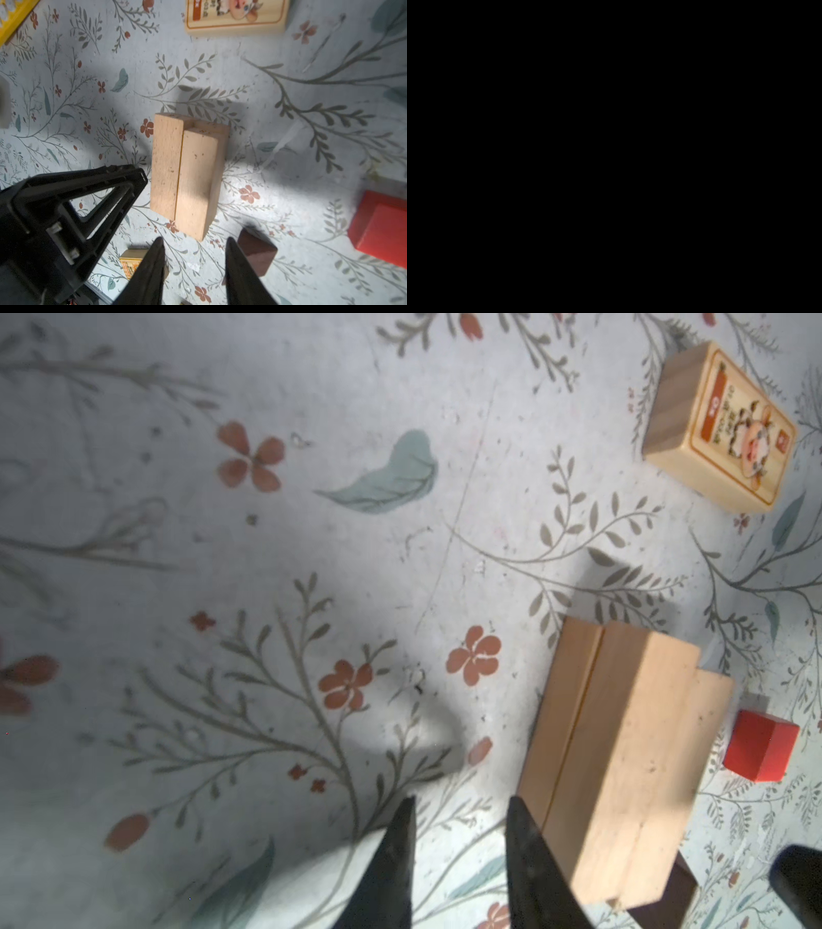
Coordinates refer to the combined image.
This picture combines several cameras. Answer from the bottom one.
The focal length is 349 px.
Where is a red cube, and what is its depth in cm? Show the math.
Position in the image: (760, 752)
Edge pixels: (749, 780), (770, 715)
Size in pixels = sqrt((770 - 749)^2 + (780 - 715)^2) = 68 px
True size: about 3.2 cm
Distance = focal length * true size / size in pixels = 349 * 3.2 / 68 = 16.4 cm
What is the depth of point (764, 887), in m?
0.245
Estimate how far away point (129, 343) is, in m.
0.058
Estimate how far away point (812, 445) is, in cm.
16.0
